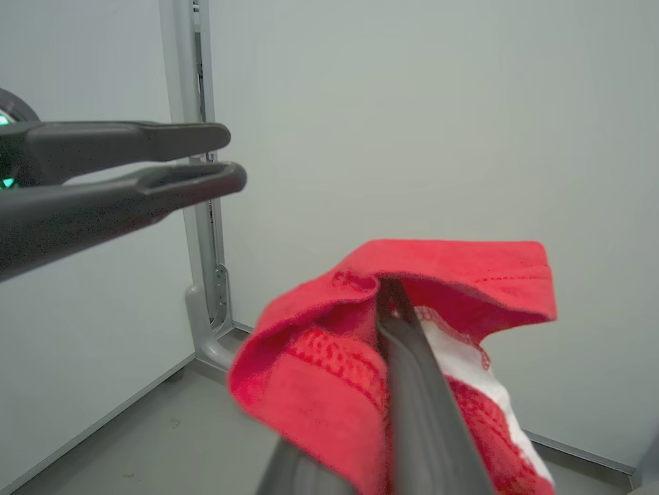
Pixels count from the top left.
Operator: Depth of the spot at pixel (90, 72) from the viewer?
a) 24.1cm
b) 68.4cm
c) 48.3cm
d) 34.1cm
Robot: c
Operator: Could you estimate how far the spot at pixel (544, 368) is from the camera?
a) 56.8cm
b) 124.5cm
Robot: a
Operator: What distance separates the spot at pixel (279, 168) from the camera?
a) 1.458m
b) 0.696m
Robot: b
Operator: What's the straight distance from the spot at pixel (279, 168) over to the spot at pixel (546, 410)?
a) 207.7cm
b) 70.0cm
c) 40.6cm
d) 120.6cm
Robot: b
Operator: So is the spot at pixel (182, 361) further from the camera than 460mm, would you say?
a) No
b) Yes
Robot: b
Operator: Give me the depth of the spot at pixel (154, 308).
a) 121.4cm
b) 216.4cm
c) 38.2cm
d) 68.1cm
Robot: d
